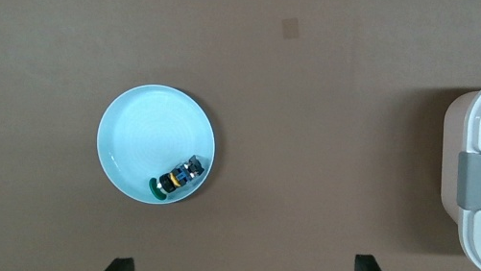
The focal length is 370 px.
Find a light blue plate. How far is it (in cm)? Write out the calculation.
Pixel: (154, 127)
Edge pixels: (156, 85), (156, 203)
Apparent span = 203 − 85 = 118 px
Actual span ≈ 18.1 cm
Depth = focal length × actual span / apparent span = 370 × 18.1 / 118 = 56.8 cm
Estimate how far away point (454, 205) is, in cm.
45.1
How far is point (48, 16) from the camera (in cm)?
57.7
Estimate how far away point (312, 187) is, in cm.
57.4
